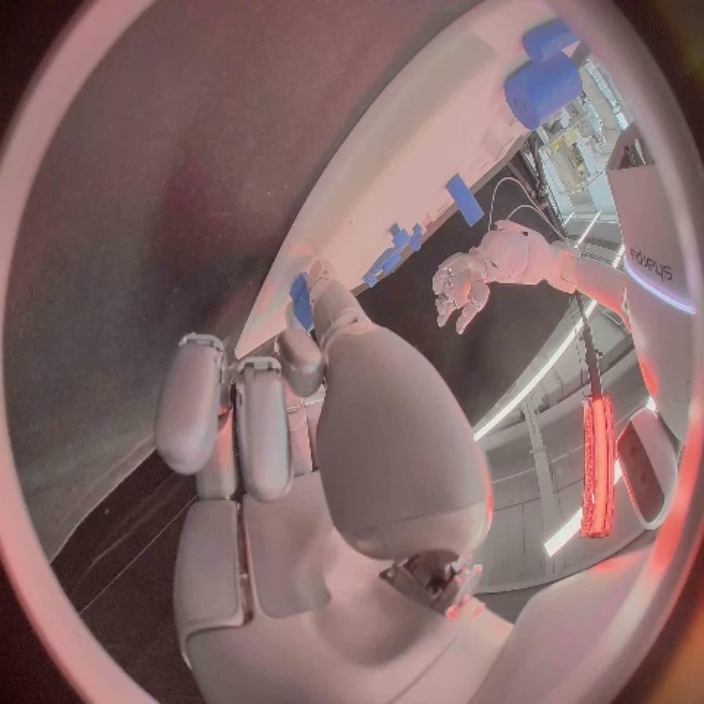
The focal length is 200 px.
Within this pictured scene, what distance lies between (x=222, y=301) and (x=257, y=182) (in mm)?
55

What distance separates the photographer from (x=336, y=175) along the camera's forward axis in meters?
0.066

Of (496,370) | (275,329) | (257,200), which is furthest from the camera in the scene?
(496,370)

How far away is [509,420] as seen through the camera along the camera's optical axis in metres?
2.414

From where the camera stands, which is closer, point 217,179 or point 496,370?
point 217,179

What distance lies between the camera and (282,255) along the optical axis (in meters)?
0.093

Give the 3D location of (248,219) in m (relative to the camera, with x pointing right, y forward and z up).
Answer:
(-0.035, 0.061, 0.039)

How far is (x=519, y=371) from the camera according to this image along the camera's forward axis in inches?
42.31

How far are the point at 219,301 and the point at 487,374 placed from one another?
143.4cm

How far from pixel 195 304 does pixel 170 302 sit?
0.014 metres

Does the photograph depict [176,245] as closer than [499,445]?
Yes

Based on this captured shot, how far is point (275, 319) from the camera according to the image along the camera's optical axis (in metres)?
0.160

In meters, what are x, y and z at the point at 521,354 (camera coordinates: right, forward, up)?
(1.203, 1.046, -0.014)

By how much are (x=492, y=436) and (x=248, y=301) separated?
3694 millimetres

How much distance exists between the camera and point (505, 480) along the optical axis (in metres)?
2.027

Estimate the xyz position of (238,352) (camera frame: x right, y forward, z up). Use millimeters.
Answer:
(-93, 157, -1)

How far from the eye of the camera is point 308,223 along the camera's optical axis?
3.21 inches

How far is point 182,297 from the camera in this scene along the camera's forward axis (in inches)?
2.41

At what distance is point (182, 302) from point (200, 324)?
0.023 metres

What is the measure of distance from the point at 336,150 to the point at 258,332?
12.7 cm

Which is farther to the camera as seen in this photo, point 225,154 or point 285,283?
point 285,283

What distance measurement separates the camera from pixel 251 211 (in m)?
0.059

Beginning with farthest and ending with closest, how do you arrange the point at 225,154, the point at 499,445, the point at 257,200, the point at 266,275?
the point at 499,445 → the point at 266,275 → the point at 257,200 → the point at 225,154
